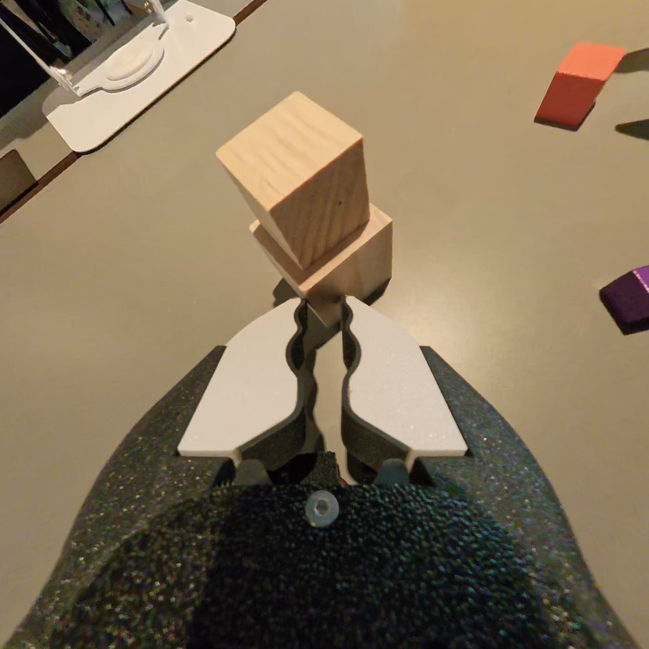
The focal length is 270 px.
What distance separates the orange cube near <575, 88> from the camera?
155 mm
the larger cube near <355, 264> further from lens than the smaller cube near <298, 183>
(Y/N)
Y
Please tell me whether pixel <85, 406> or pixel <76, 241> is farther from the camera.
Pixel <76, 241>
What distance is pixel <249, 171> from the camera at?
90 mm
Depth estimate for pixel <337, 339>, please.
160 mm
